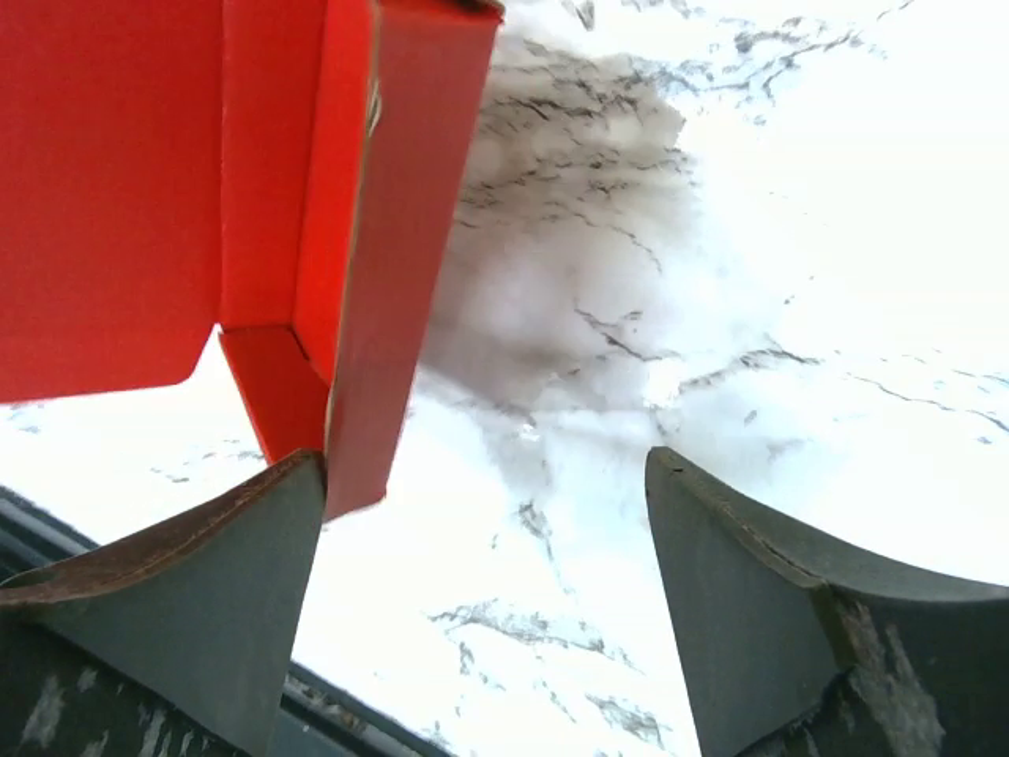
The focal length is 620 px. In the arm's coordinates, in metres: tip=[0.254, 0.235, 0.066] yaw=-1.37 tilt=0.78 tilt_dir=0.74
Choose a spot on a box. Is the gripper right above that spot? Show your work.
Box: pixel (284, 205)
Going straight down, the gripper lands at: (564, 411)
Error right in the picture ~ -0.073 m
Error up in the picture ~ 0.064 m
Picture right, in the arm's axes = (cos(yaw), sin(yaw)) = (cos(-1.37), sin(-1.37)) = (0.199, -0.980)
Picture up, in the arm's axes = (-sin(yaw), cos(yaw)) = (0.980, 0.199)
Move = error right * picture right + error up * picture up = -0.073 * (0.199, -0.980) + 0.064 * (0.980, 0.199) = (0.048, 0.084) m
Target = tip + move = (0.254, 0.235) + (0.048, 0.084) = (0.302, 0.319) m
Distance to move = sqrt(0.048**2 + 0.084**2) = 0.097 m
Lined up (within 0.02 m)? 0.097 >= 0.02, so no
